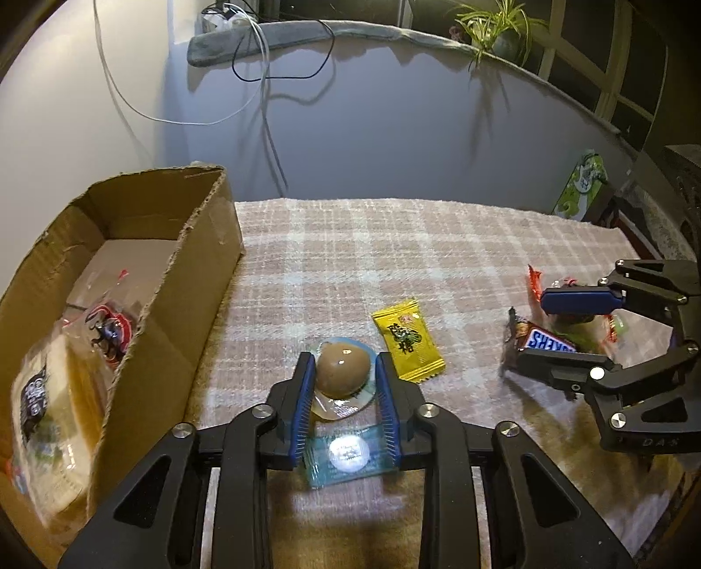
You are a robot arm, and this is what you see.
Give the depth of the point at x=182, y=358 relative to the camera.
approx. 4.2 in
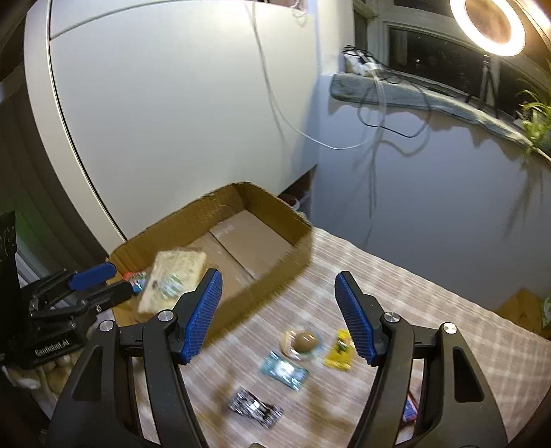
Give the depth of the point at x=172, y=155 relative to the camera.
approx. 12.4 in
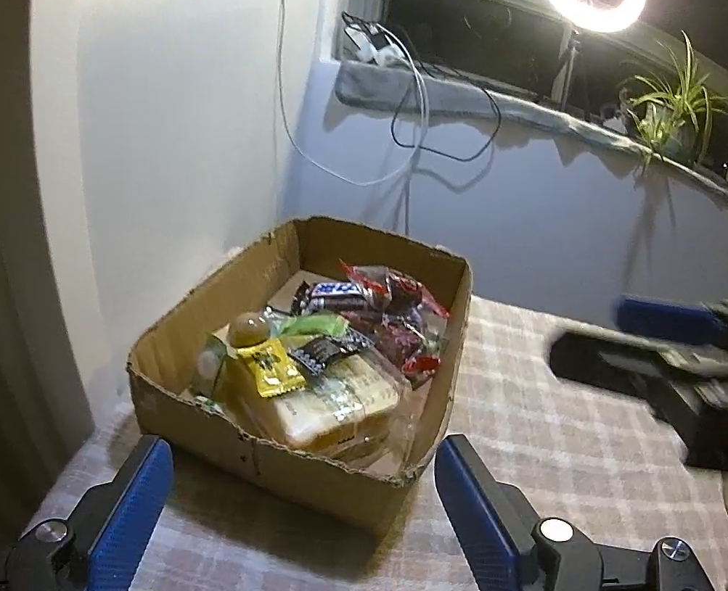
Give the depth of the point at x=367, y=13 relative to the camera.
approx. 49.3 in
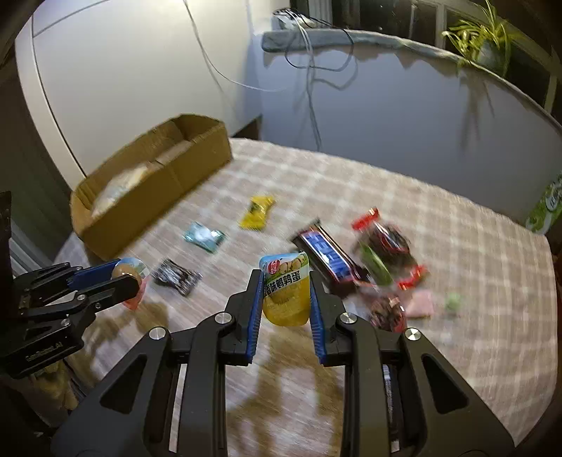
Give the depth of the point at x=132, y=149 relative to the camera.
approx. 12.3 in
